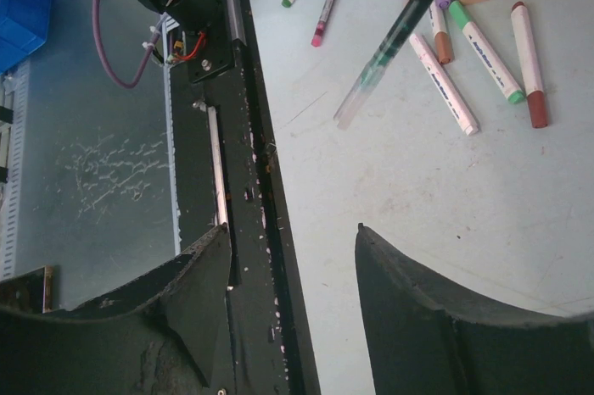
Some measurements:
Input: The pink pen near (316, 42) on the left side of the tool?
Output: No.
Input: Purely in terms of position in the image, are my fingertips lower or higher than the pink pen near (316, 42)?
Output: Lower.
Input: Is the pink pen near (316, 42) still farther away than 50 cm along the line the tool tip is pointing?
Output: No.
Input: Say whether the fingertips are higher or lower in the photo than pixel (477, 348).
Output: Higher.
